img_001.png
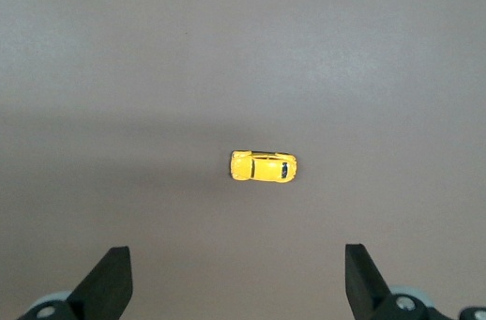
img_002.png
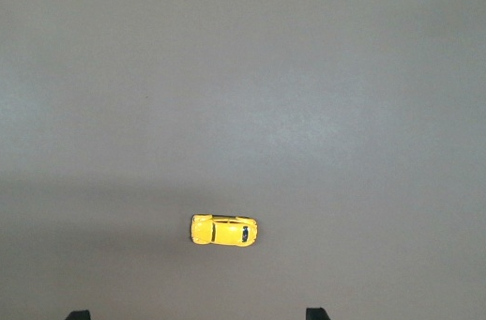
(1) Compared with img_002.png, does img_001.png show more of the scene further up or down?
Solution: down
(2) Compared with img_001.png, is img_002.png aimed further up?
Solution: yes
